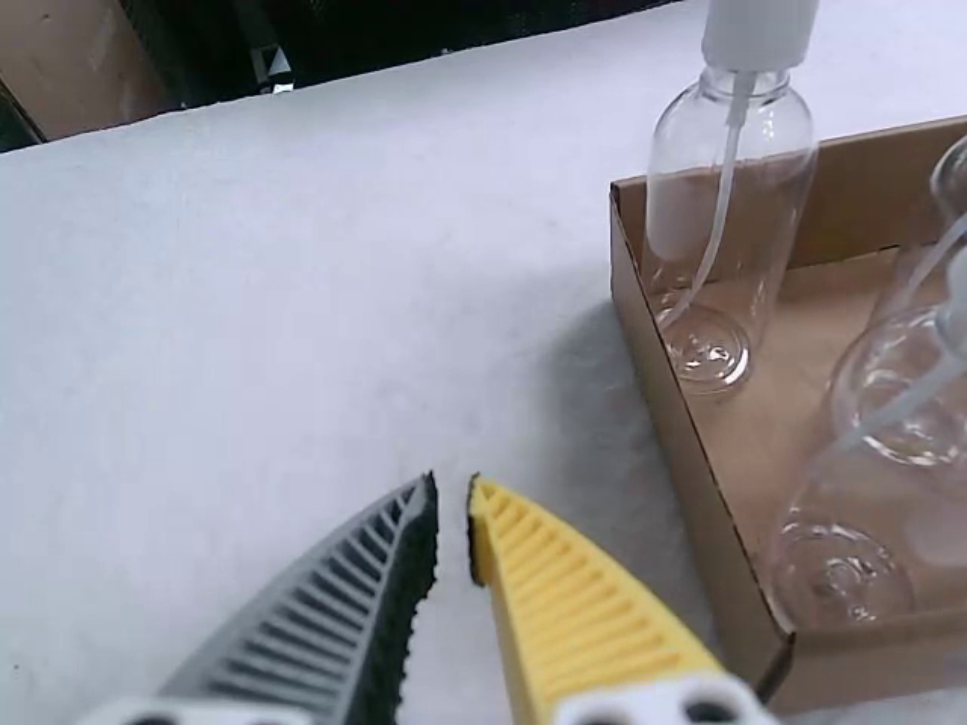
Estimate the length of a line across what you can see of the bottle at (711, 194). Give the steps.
Physical size: about 4.0 cm
Edges: (648, 192), (805, 199)
Apparent size = sqrt((805 - 648)^2 + (199 - 192)^2) = 157 px
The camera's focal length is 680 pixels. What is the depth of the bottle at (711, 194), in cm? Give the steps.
Distance from the camera = focal length * physical size / apparent size = 680 * 4.0 / 157 = 17.3 cm
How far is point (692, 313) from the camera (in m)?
0.209
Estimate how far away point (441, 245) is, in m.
0.294
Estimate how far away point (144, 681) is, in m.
0.199
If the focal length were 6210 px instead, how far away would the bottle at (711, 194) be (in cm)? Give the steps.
Distance from the camera = focal length * physical size / apparent size = 6210 * 4.0 / 157 = 158.2 cm
